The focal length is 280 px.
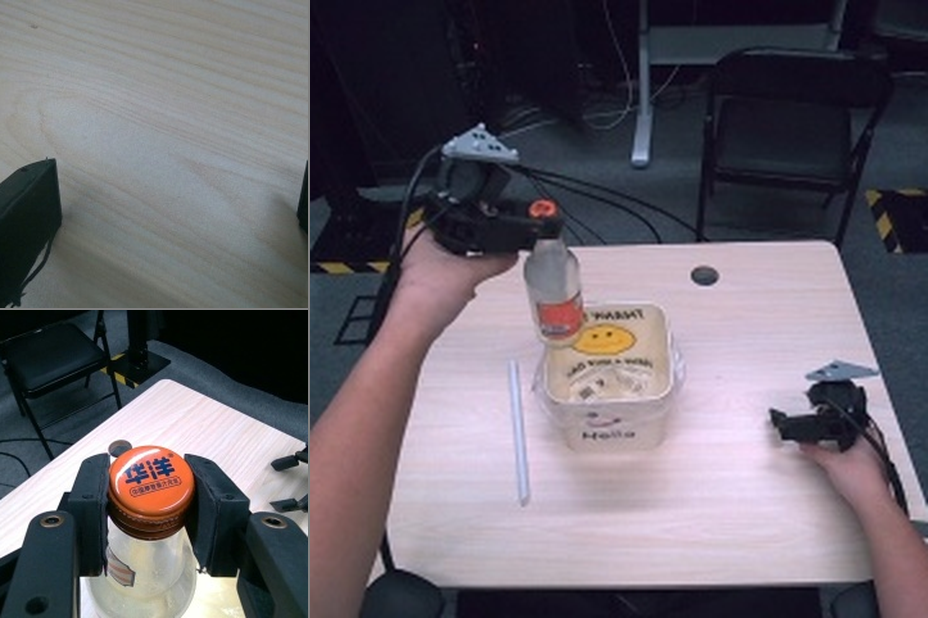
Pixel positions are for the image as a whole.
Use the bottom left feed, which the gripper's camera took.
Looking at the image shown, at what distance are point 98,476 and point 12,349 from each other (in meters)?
1.37

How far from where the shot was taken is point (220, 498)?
0.08 metres

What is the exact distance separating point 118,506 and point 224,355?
1594mm

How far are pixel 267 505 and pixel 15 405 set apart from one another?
1.56 metres

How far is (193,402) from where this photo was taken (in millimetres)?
656

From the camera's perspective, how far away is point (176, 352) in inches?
70.56

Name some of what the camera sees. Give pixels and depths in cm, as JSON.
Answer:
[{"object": "orange cap", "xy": [149, 484], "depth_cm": 9.0}]

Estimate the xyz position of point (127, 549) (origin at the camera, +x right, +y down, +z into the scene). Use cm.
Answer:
(-0.9, 3.0, 9.6)

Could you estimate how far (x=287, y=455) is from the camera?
56.4cm

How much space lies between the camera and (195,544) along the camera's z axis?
0.302 ft

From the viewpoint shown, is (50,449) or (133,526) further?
(50,449)

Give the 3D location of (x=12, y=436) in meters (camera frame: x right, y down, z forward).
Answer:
(-0.776, -0.151, 1.446)

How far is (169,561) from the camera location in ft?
0.35

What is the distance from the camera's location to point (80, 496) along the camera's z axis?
7.5 cm

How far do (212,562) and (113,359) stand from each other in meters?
1.93

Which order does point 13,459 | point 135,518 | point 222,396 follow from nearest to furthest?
1. point 135,518
2. point 13,459
3. point 222,396

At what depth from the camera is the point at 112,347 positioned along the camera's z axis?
77.10 inches

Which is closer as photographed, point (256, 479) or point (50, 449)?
point (256, 479)
